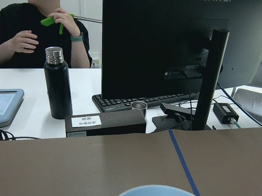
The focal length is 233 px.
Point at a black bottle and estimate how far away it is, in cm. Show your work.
Position in the image: (58, 83)
Opposite edges: (52, 46), (63, 119)
Size in pixels = sqrt((63 - 52)^2 + (119 - 46)^2) = 74 px
Real size ≈ 23.0 cm
Depth = focal length * real size / size in pixels = 233 * 23.0 / 74 = 72.4 cm
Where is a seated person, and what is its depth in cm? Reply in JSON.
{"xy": [36, 34], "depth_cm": 117.8}
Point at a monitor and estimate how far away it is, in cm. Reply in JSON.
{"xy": [178, 45], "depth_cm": 60.0}
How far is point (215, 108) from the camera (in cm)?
86.9
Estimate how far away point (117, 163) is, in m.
0.477
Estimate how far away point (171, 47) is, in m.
0.598
